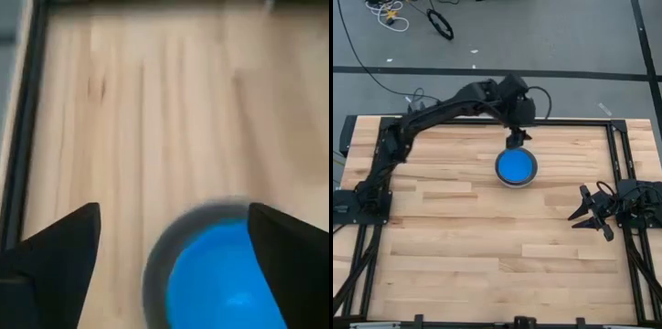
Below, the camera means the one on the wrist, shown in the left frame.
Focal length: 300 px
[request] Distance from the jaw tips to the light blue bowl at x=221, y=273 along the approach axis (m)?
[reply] The light blue bowl at x=221, y=273 is 0.119 m ahead.
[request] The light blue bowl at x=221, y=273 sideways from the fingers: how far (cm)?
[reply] For the light blue bowl at x=221, y=273: 5.4 cm right.
